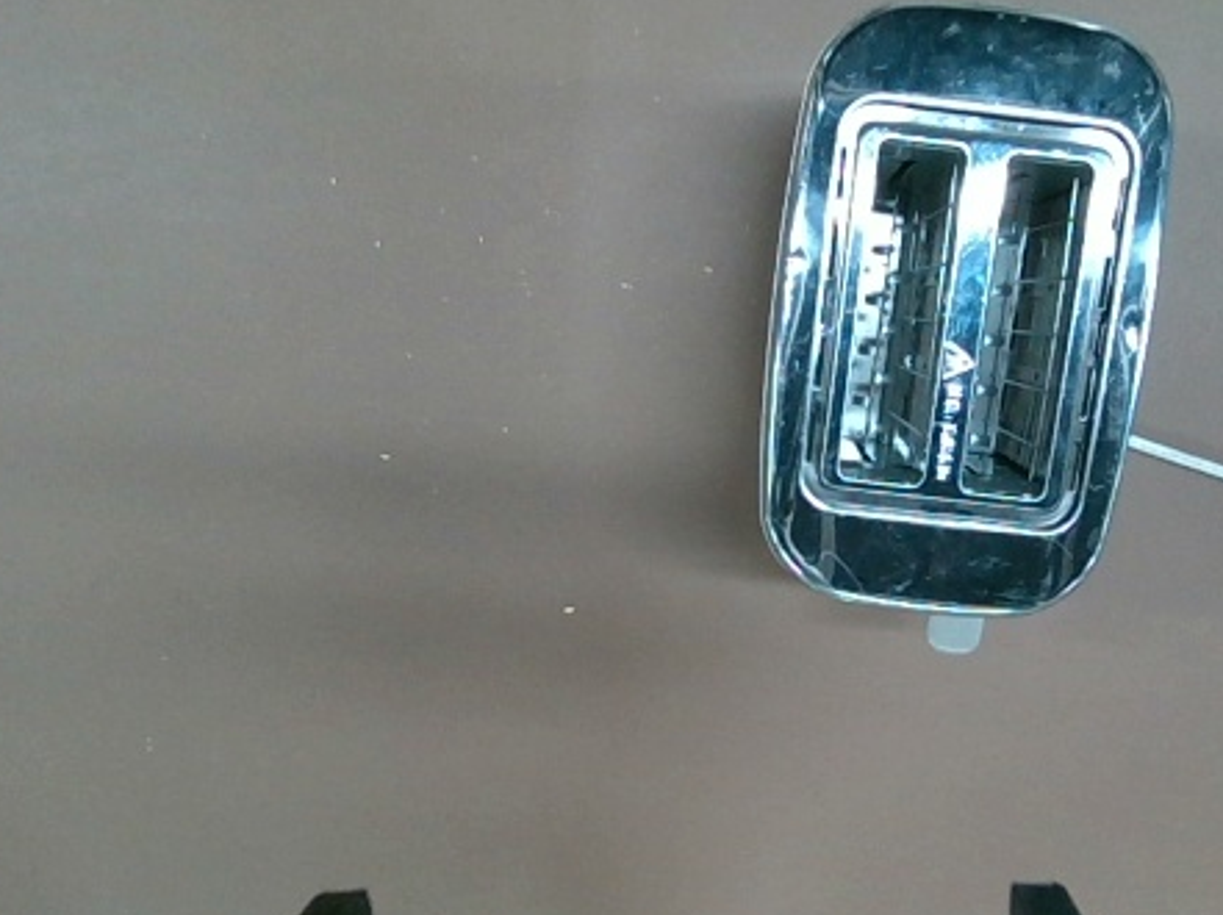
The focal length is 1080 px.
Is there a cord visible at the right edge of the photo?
Yes, a pale cord runs off the right edge.
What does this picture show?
A shiny metal toaster seen from above on a plain brownish-grey surface scattered with small pale specks, with two dark gripper tips at the bottom edge.
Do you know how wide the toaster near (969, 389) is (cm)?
15.4
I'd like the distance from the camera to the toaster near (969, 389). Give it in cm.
44.7
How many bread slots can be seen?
Two slots
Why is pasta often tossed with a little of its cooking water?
The starch in the water helps the sauce thicken and cling to the pasta.
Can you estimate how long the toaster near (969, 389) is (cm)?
24.4
